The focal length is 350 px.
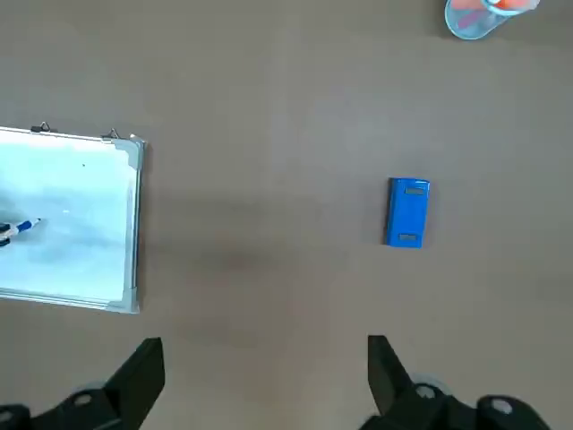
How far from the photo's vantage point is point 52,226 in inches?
23.06

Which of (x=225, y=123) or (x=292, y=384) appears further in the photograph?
(x=292, y=384)

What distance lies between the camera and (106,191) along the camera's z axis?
22.56 inches

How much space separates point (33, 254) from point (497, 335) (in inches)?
31.99

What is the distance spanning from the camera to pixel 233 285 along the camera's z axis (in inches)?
23.56

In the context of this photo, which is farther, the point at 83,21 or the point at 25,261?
the point at 25,261

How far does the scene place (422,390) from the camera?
96mm

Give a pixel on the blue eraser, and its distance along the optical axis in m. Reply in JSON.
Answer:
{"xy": [408, 211], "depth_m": 0.538}

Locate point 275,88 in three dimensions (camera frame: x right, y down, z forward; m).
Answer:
(-0.020, -0.205, 0.552)

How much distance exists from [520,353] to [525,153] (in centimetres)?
34.2

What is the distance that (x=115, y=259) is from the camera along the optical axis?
1.932ft

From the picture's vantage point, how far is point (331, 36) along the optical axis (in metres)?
0.538

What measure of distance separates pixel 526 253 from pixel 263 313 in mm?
454

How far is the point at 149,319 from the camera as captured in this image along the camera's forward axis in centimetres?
61.2

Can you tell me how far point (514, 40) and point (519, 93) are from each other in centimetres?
8.0

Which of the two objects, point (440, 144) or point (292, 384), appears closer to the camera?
point (440, 144)

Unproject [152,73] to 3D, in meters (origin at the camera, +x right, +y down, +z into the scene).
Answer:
(-0.218, -0.230, 0.556)

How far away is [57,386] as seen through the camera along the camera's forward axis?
0.637 m
